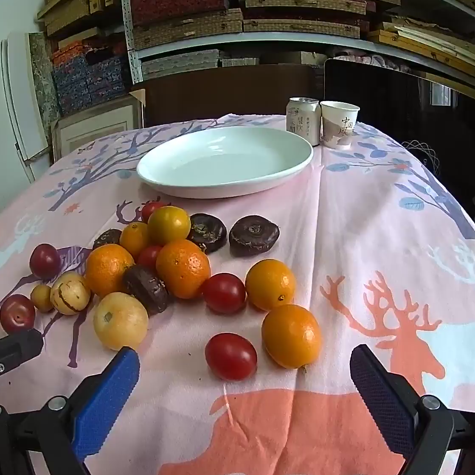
**Question:** If the dark passion fruit seen at [252, 235] and the paper cup were towed in a line straight toward the camera, would the dark passion fruit seen at [252, 235] be in front? Answer in JSON.
**Answer:** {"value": "yes"}

**Question:** If this photo were flipped top-to-bottom, would the paper cup be to the left or right of the dark passion fruit seen at [252, 235]? Answer in JSON.
**Answer:** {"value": "right"}

**Question:** In a left-right mirrored copy of the photo, which side of the paper cup is the dark passion fruit seen at [252, 235] on, left or right? Answer in JSON.
**Answer:** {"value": "right"}

**Question:** Suppose a laser rangefinder on the camera measures both. Which reflection returns later, the dark passion fruit seen at [252, 235] or the paper cup? Answer in JSON.
**Answer:** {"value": "the paper cup"}

